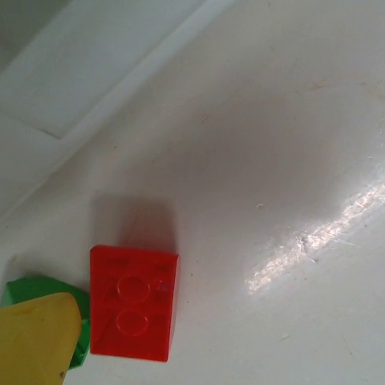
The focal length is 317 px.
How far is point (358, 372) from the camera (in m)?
0.161
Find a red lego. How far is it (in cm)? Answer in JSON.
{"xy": [131, 303], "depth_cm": 12.1}
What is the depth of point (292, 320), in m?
0.151
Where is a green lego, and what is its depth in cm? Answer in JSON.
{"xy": [24, 291], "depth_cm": 13.2}
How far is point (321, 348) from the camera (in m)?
0.157
